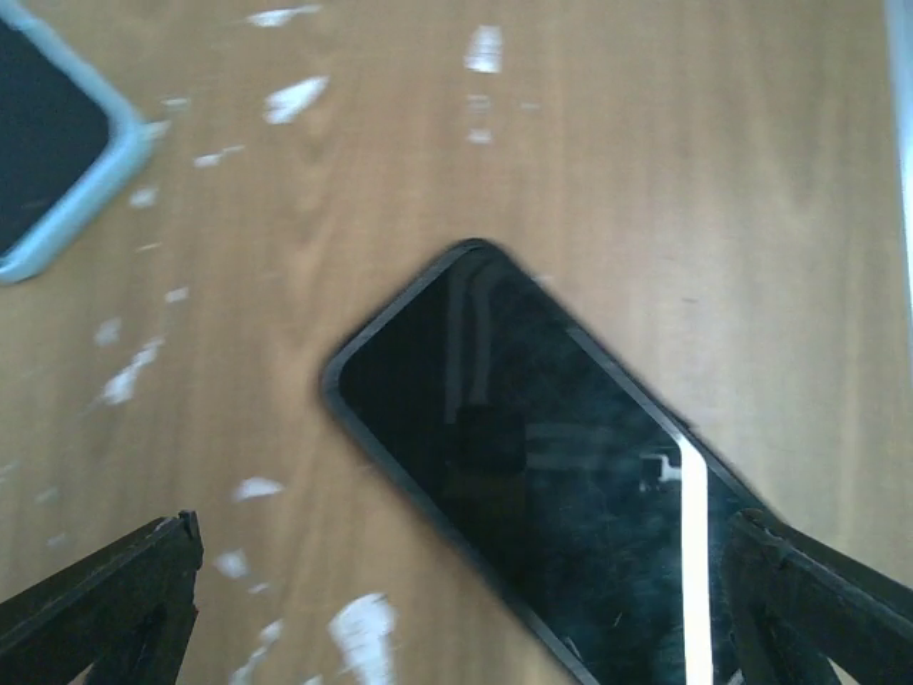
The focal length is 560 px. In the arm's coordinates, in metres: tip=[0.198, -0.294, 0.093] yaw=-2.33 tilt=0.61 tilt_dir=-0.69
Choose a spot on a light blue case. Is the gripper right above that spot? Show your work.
Light blue case: pixel (129, 149)
Spot straight below the gripper: (471, 500)
Gap right in the image ~ -0.114 m
Gap up in the image ~ 0.117 m
Image right, in the arm's axes = (cos(yaw), sin(yaw)) = (cos(-2.33), sin(-2.33)) = (-0.688, -0.725)
Image up, in the arm's axes = (-sin(yaw), cos(yaw)) = (0.725, -0.688)
Move = gap right * image right + gap up * image up = -0.114 * (-0.688, -0.725) + 0.117 * (0.725, -0.688) = (0.163, 0.002) m
Goal = tip + move = (0.198, -0.294) + (0.163, 0.002) = (0.361, -0.292) m
Distance to move = sqrt(0.163**2 + 0.002**2) = 0.163 m
Lined up (within 0.02 m)? 0.163 >= 0.02, so no
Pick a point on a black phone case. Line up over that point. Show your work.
Black phone case: pixel (674, 424)
Spot straight below the gripper: (471, 500)
Gap right in the image ~ 0.063 m
Gap up in the image ~ 0.022 m
Image right, in the arm's axes = (cos(yaw), sin(yaw)) = (cos(-2.33), sin(-2.33)) = (-0.688, -0.725)
Image up, in the arm's axes = (-sin(yaw), cos(yaw)) = (0.725, -0.688)
Move = gap right * image right + gap up * image up = 0.063 * (-0.688, -0.725) + 0.022 * (0.725, -0.688) = (-0.027, -0.061) m
Goal = tip + move = (0.198, -0.294) + (-0.027, -0.061) = (0.171, -0.355) m
Distance to move = sqrt((-0.027)**2 + (-0.061)**2) = 0.067 m
Lined up before the move (within 0.02 m)? 0.067 >= 0.02, so no
